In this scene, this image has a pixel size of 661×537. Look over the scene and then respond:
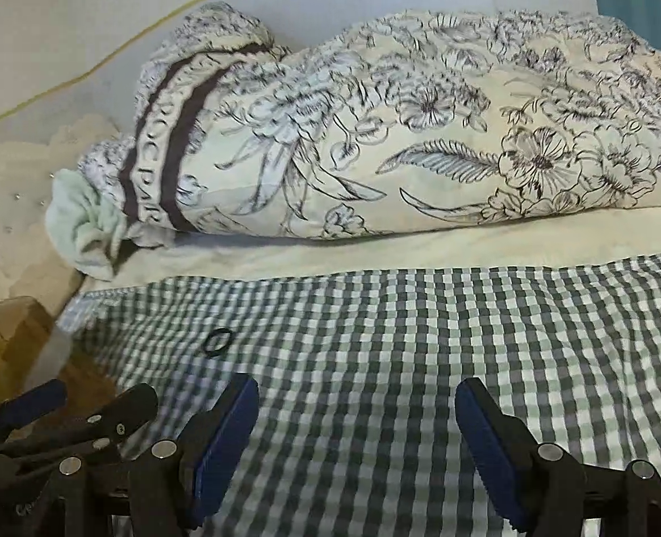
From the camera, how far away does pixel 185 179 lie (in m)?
0.422

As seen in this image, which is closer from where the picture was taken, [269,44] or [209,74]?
[209,74]

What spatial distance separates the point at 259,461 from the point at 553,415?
0.214m

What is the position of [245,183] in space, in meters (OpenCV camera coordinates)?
(-0.102, -0.101, 0.399)

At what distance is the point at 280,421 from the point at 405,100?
1.172 feet

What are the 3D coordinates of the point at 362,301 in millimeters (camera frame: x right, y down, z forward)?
(31, 32, 340)

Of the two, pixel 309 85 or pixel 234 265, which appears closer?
pixel 309 85

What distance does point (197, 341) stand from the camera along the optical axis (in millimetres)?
357

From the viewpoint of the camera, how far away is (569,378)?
0.202 metres

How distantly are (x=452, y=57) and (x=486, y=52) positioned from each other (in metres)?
0.068

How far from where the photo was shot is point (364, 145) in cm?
36.8

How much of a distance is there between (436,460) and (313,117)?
14.72 inches

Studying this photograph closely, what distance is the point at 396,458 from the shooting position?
0.672 feet

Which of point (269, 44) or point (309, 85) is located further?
point (269, 44)

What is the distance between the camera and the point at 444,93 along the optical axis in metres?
0.363

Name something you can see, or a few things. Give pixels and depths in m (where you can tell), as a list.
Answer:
- ring (218,342)
- box (7,345)
- cloth (472,362): 0.247 m

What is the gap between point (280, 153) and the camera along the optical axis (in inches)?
15.30

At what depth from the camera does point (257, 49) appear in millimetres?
643
